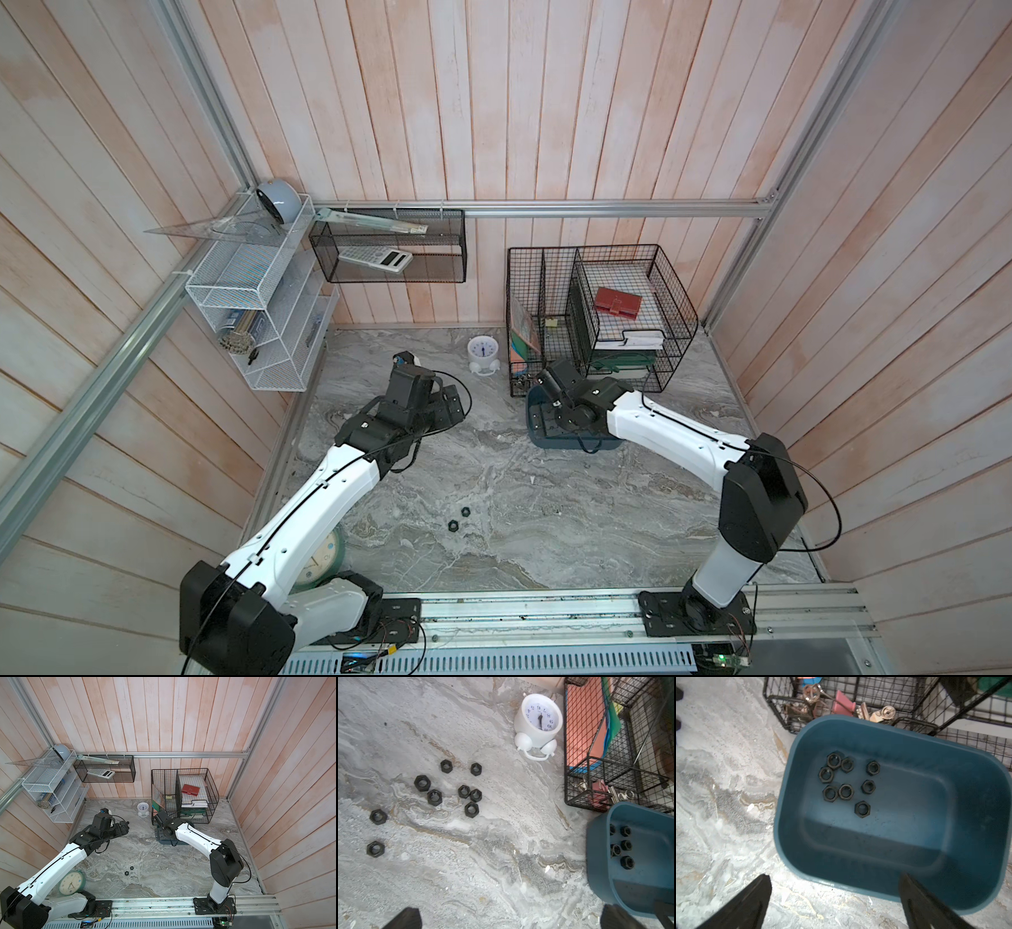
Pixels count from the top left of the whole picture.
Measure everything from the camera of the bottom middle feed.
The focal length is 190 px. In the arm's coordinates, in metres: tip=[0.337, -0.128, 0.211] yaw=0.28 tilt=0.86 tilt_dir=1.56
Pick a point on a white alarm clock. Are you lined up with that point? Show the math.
White alarm clock: at (538, 719)
Where the gripper would land if lowered vertically: (467, 889)
Error right in the image: about 0.110 m
Error up in the image: about 0.280 m
Image right, in the arm's axes = (cos(yaw), sin(yaw)) = (cos(0.28), sin(0.28)) = (0.961, 0.276)
Image up, in the arm's axes = (-sin(yaw), cos(yaw)) = (-0.276, 0.961)
Move = error right * image right + error up * image up = 0.110 * (0.961, 0.276) + 0.280 * (-0.276, 0.961) = (0.028, 0.299) m
Target = tip + move = (0.337, -0.128) + (0.028, 0.299) = (0.365, 0.171) m
Distance to move = sqrt(0.028^2 + 0.299^2) = 0.300 m
Lined up (within 0.02 m)? 0.300 >= 0.02, so no
